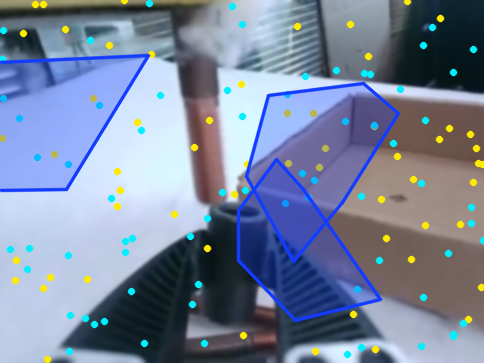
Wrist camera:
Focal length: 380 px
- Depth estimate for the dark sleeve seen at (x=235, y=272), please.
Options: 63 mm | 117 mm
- 117 mm
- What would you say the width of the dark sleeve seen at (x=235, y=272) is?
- 21 mm
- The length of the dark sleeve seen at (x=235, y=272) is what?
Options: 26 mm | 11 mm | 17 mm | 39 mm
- 39 mm
